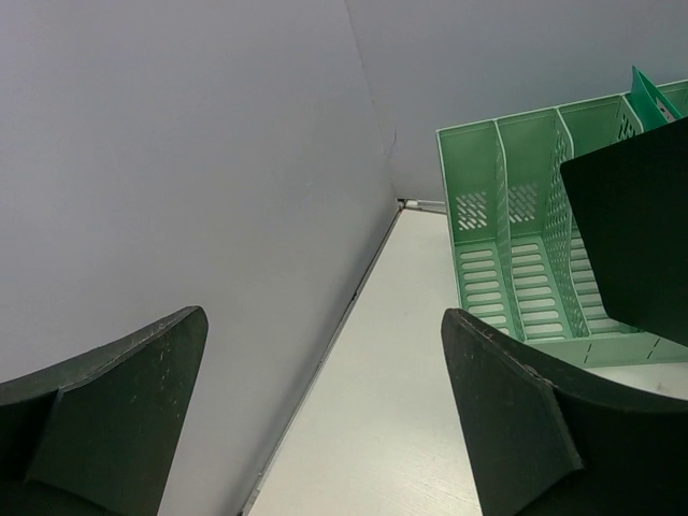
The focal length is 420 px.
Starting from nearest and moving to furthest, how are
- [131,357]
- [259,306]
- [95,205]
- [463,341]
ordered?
[131,357] → [463,341] → [95,205] → [259,306]

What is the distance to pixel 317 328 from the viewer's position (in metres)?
0.74

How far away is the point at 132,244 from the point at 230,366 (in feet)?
0.75

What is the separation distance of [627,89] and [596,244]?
23.0 cm

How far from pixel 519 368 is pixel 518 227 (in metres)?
0.72

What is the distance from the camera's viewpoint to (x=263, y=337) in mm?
615

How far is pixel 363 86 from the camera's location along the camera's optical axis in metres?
0.72

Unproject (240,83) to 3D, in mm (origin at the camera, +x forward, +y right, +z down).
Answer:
(488, -116, -212)

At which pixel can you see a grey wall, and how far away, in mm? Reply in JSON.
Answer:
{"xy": [195, 161], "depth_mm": 455}

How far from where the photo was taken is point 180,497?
0.53 metres

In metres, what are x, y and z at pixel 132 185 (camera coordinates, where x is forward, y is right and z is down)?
(0.398, -0.197, -0.075)

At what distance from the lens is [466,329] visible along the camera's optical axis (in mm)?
123

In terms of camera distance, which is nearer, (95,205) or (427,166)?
(95,205)

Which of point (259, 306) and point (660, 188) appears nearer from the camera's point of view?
point (660, 188)

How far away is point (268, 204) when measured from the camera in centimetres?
57.0

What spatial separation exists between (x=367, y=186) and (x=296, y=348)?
331mm

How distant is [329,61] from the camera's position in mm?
625

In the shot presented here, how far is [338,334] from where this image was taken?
0.77 m
